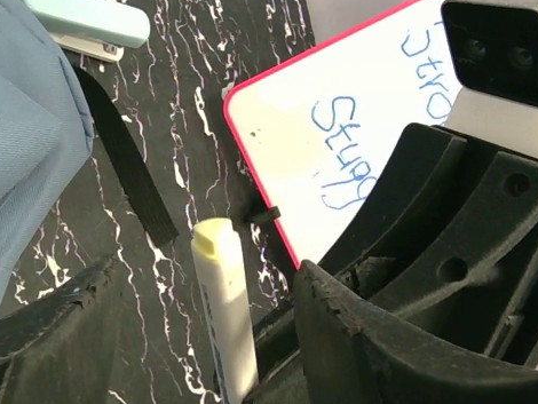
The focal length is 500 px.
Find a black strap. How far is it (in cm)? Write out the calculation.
Position in the image: (128, 165)
Endpoints: (83, 70), (165, 243)
Size in pixels = sqrt((165 - 83)**2 + (243 - 70)**2) = 191 px
Real size ~ 16.7 cm
Depth = focal length * real size / size in pixels = 500 * 16.7 / 191 = 43.7 cm
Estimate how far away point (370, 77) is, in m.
0.518
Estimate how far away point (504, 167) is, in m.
0.156
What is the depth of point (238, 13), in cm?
59.7
